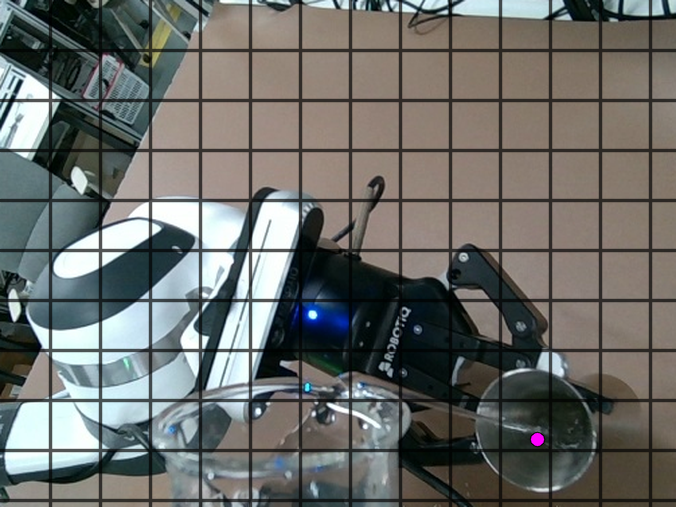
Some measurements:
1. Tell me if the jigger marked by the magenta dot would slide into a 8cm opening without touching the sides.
yep
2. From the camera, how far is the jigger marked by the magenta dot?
24.3cm
